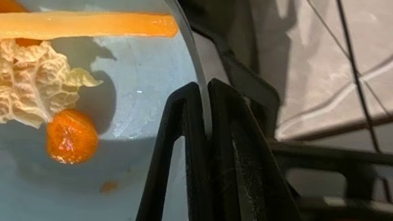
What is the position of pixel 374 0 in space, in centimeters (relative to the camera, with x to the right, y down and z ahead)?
(27.3, -17.0, 72.0)

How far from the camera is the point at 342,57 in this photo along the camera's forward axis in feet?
2.714

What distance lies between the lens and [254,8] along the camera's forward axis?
2.504 ft

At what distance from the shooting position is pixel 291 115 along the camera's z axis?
3.210 ft

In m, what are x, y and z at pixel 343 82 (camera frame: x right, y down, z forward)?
(0.274, -0.051, 0.876)

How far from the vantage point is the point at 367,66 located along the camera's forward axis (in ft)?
2.734

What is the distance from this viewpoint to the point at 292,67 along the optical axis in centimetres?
86.3

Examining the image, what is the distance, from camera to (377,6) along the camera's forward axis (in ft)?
2.391

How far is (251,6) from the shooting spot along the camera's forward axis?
762 millimetres

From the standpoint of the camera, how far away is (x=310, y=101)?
0.935 meters

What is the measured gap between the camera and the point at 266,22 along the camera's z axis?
0.783m
